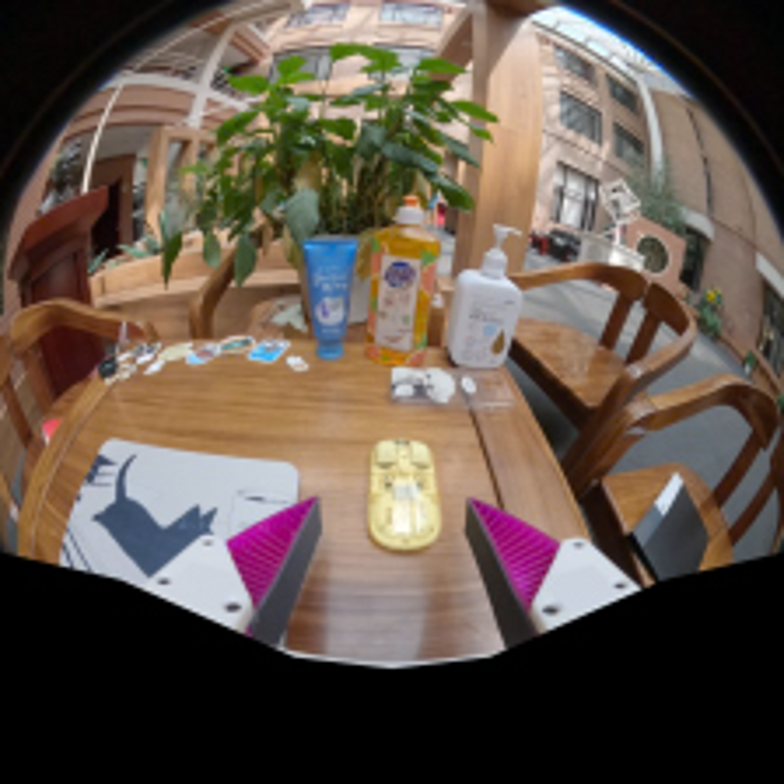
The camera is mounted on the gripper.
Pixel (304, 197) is 21.4 centimetres above the tabletop.
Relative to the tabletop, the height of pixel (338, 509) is 0.0 centimetres.
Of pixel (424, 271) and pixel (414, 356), pixel (414, 356) is lower.
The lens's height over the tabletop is 21.7 centimetres.
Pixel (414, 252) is 15.4 centimetres above the tabletop.
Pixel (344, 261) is 13.2 centimetres above the tabletop.
